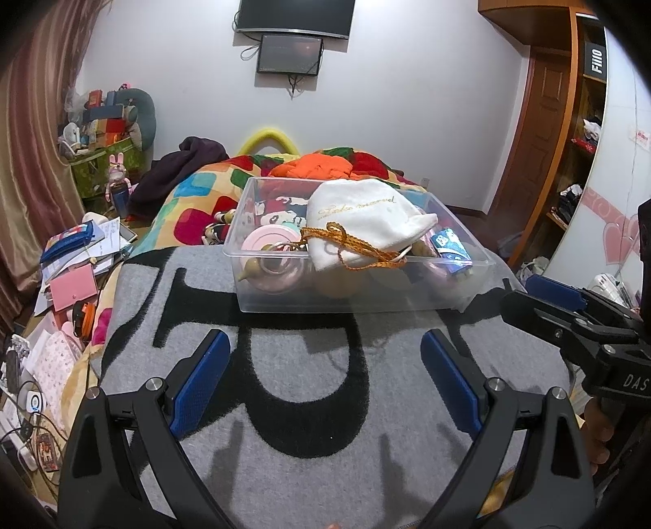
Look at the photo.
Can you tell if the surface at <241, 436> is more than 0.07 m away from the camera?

yes

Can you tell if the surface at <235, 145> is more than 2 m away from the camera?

no

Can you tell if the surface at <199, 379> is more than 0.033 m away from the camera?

yes

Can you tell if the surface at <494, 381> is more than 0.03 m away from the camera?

yes

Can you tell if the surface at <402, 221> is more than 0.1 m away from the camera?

yes

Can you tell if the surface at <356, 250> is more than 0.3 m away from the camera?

no

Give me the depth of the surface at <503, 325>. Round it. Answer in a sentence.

I'd say 0.25 m.

